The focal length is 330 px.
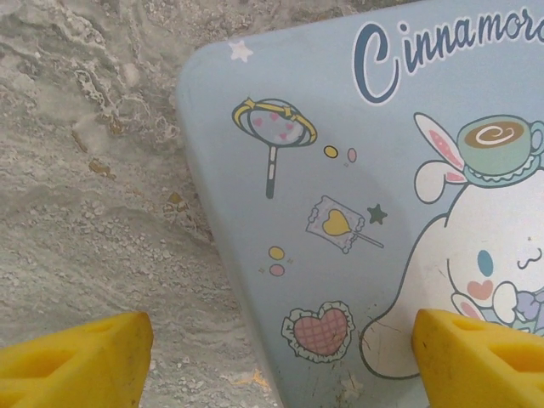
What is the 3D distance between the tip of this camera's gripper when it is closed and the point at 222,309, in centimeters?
6.6

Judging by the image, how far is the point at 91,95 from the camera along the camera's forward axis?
0.476 ft

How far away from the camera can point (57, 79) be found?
0.142 meters

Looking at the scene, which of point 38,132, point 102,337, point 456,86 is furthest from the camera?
point 38,132

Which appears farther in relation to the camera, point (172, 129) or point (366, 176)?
point (172, 129)

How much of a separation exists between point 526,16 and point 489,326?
94 millimetres

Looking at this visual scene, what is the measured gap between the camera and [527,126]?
104mm

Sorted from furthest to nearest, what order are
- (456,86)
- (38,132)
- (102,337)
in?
(38,132) > (456,86) > (102,337)

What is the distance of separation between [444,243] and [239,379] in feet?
0.359

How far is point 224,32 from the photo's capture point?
16.3 cm

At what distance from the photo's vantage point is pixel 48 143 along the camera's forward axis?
139 millimetres

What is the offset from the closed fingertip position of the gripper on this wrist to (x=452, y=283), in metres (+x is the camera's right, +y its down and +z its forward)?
(0.051, -0.012, 0.004)

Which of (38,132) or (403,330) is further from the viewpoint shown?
(38,132)

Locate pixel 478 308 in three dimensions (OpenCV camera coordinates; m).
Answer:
(0.060, 0.031, 0.099)

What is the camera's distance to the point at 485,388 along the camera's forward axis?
0.063 m

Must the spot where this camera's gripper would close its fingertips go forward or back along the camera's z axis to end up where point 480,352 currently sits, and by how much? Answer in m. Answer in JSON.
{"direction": "back", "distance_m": 0.027}

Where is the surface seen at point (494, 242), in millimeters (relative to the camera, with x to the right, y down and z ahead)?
(68, 12, 102)

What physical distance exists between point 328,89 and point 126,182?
0.101 m

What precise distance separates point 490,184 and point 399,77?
0.045 metres

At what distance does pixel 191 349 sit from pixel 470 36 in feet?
0.513

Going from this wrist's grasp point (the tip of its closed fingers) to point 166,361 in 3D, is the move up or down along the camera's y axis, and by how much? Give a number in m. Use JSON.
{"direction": "down", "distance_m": 0.033}

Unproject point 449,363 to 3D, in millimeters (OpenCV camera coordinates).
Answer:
(40, 36, 75)

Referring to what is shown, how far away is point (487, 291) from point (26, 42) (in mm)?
199

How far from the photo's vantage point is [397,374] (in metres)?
0.094

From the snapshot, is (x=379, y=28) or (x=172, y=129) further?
(x=172, y=129)

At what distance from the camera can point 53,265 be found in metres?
0.136

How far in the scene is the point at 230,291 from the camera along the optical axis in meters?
0.154
